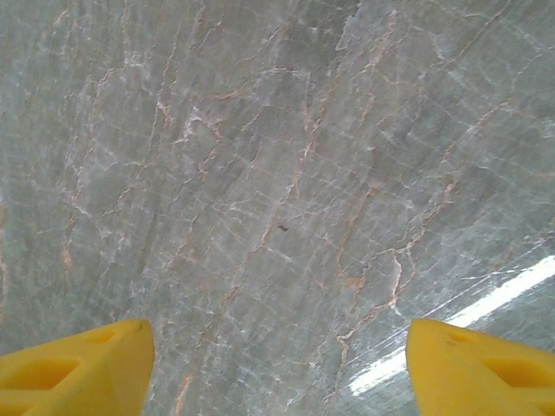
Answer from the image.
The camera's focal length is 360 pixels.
The depth of the point at (133,278) is 327 millimetres.
Of the point at (190,272) and the point at (487,53), the more distant from the viewpoint is the point at (190,272).
When the point at (12,332) and the point at (349,243) are compared by camera distance, the farther is the point at (12,332).
